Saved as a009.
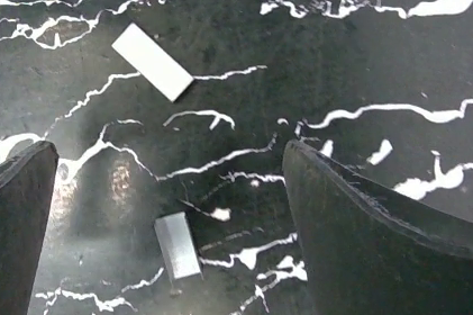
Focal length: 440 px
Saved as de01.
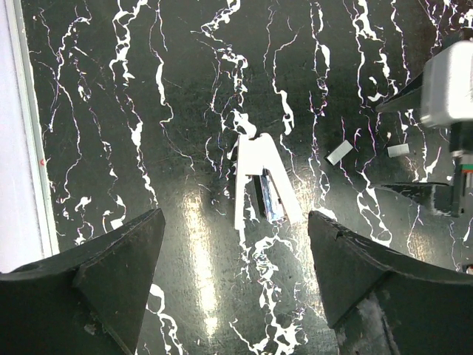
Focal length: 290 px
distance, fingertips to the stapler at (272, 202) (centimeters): 17
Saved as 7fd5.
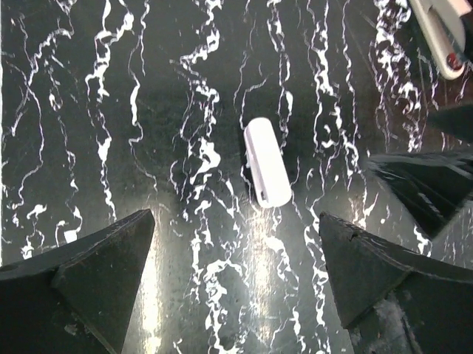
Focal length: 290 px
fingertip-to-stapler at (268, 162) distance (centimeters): 18
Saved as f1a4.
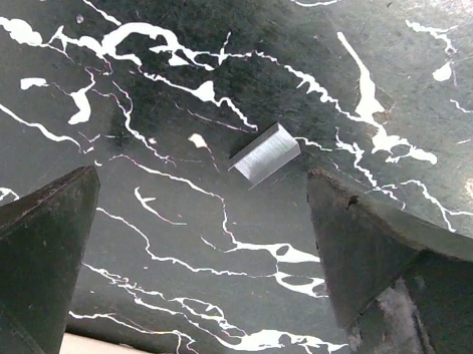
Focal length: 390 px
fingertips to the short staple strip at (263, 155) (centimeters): 3
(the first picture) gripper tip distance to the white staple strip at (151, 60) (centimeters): 4
